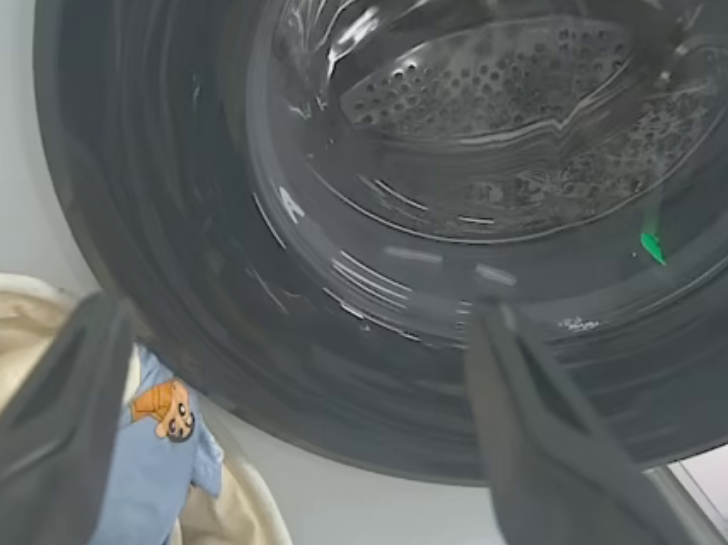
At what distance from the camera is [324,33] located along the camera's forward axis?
1.468 ft

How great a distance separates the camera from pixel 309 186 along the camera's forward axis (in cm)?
50.7

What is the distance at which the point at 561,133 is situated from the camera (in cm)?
48.8

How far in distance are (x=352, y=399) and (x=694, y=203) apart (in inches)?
9.38

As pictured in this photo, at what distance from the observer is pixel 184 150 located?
44.8cm

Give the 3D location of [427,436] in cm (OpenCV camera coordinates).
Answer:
(3.9, 10.7, 55.5)

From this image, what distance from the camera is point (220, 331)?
504mm

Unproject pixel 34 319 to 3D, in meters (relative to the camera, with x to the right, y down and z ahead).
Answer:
(-0.201, 0.029, 0.502)

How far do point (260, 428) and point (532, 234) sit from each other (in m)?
0.215

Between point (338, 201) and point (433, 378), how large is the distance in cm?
12.9

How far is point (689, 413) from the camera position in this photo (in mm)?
536

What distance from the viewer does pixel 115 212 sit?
45.3 cm

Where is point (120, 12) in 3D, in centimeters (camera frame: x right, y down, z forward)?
(-11.8, -12.4, 39.1)

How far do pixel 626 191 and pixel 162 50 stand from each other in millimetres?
280

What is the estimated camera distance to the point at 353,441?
556mm

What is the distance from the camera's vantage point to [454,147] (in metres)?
0.497

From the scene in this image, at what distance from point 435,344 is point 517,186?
11.2 cm

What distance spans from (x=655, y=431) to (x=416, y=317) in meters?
0.166
